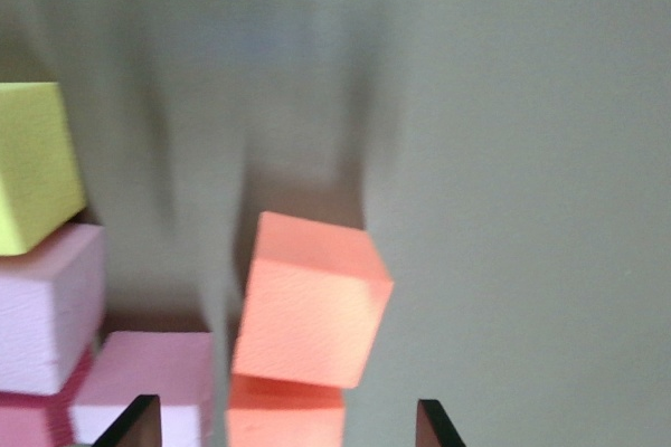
If you convert top-origin pixel y to y-up coordinates using y' = height - y, which has the smaller y', the purple block at (28,308) or the green block at (18,186)?
Options: the purple block | the green block
the purple block

In a pixel editor, which arrow, left or right, would you hold to drag a marker placed on the orange block at (319,286) over to the green block at (18,186)?
Options: left | right
left

A tray lid slides in from the camera's right side. Which is hidden first: the orange block at (319,286) or the green block at (18,186)?
Options: the orange block | the green block
the orange block

Suppose a fan blew on the purple block at (28,308) from the side that faces the centre of the picture. Which way would it get pushed, right or left?
Options: left | right
left

